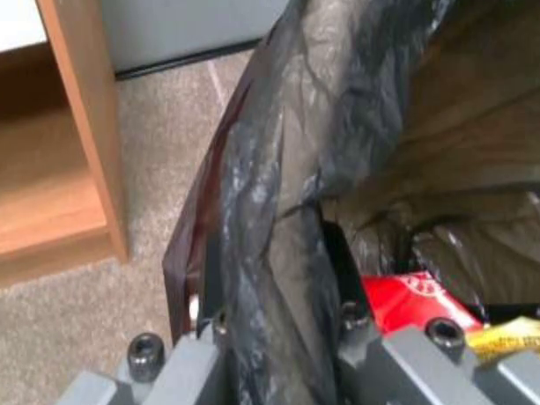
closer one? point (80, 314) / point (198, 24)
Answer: Point (80, 314), by the look of it.
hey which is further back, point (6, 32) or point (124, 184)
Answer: My answer is point (124, 184).
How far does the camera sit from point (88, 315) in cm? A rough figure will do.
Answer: That's 55 centimeters.
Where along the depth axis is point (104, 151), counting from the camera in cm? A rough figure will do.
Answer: About 51 centimeters from the camera.
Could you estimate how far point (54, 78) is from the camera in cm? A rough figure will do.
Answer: Depth: 68 centimeters.
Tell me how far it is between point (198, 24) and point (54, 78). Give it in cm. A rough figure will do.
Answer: Around 26 centimeters.
